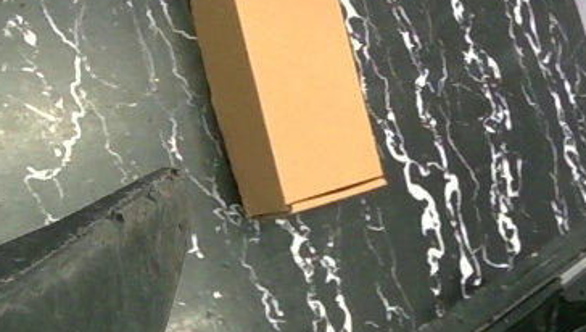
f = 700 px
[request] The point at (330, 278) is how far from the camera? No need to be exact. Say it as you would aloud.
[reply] Fifty-four centimetres
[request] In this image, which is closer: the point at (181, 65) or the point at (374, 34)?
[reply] The point at (181, 65)
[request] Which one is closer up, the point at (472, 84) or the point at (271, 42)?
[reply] The point at (271, 42)
